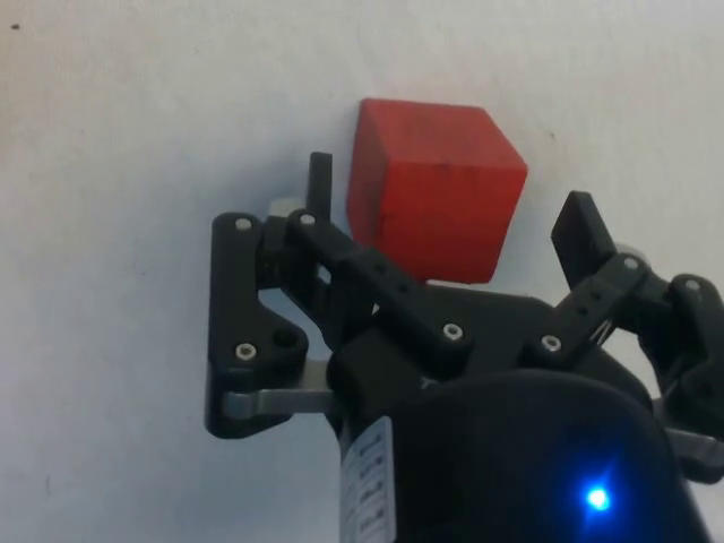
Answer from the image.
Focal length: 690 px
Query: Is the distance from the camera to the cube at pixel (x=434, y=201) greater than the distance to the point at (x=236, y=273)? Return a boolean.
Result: True
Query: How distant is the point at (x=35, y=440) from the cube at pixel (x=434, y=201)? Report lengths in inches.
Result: About 9.0 inches.
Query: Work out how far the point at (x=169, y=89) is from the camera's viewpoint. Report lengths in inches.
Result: About 9.4 inches.
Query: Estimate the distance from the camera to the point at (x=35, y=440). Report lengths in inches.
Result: About 13.0 inches.
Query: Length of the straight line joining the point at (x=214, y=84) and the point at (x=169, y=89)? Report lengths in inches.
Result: About 0.6 inches.
